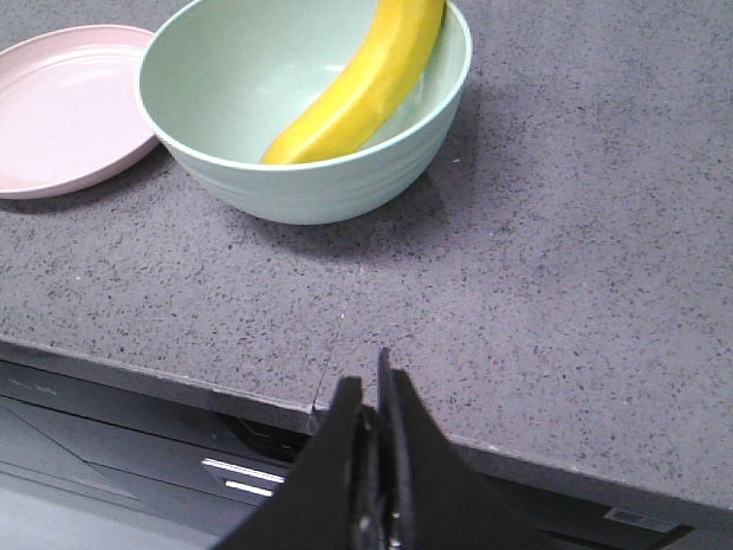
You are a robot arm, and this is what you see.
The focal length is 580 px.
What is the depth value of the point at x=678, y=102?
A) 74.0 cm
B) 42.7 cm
B) 42.7 cm
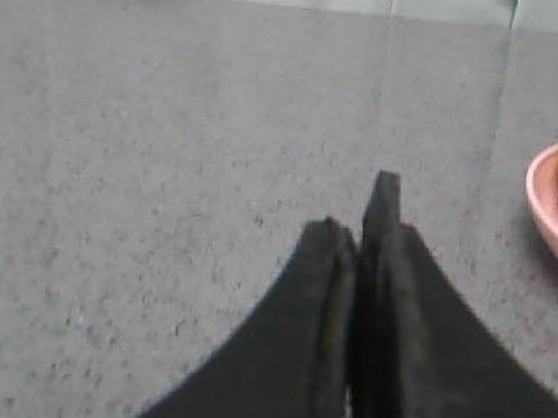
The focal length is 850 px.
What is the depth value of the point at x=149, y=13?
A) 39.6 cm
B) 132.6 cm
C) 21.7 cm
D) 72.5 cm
D) 72.5 cm
